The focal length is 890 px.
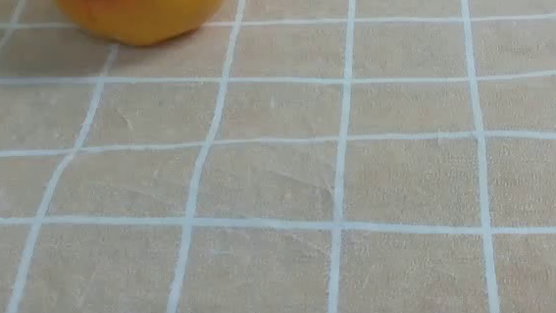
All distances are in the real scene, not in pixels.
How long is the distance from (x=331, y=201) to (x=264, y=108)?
57 millimetres

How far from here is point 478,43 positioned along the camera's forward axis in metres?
0.35

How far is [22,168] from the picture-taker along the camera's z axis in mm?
328

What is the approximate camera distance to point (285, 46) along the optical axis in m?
0.36

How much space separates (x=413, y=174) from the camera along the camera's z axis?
0.998 feet

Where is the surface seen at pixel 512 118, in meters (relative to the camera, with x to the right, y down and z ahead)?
(0.085, -0.014, 0.318)

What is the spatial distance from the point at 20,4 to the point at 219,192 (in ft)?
0.52

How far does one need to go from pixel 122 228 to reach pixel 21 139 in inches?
2.56

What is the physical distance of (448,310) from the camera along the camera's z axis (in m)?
0.26

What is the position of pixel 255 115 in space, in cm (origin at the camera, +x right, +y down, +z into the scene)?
(-0.8, -1.6, 33.6)

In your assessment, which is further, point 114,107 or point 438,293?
point 114,107

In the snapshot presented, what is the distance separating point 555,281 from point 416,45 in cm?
12.6

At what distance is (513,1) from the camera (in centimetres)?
37.0

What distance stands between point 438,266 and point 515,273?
0.02 m

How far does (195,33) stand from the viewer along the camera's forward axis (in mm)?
378

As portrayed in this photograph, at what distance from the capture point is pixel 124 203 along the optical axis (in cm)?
30.9

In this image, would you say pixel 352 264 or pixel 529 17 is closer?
pixel 352 264

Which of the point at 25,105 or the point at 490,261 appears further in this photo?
the point at 25,105

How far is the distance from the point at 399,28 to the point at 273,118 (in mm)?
72

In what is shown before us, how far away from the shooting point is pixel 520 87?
330mm

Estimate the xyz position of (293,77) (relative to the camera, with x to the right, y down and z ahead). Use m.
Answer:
(0.006, -0.031, 0.350)
